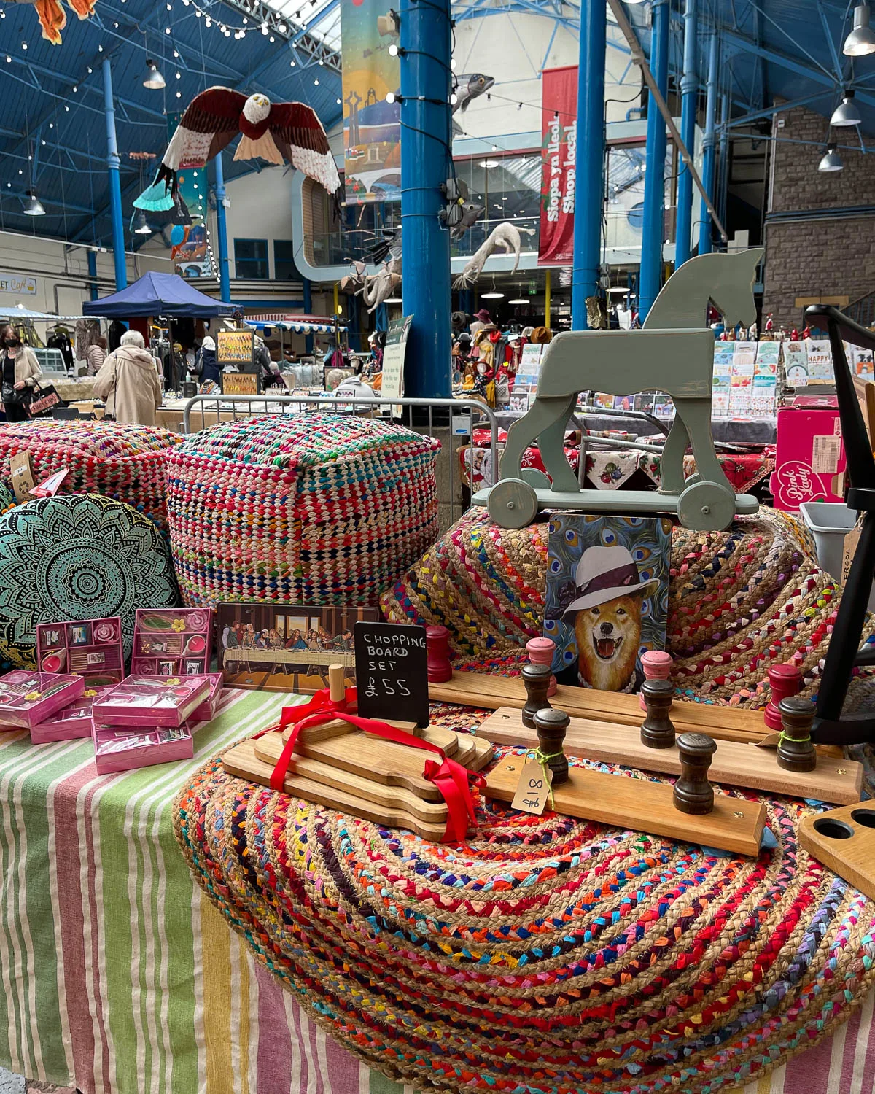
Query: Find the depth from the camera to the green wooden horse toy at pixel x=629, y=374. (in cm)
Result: Approximately 166.9 centimetres.
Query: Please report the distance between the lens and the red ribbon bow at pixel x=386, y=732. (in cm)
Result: Somewhere near 164.0 centimetres.
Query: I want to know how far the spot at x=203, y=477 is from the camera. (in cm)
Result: 198.8 centimetres or so.
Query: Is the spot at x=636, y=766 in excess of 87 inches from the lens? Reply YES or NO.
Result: NO
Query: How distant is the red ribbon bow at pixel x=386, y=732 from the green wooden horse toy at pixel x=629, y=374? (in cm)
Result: They're about 63.3 centimetres apart.
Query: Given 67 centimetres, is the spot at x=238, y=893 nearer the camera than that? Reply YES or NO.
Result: NO
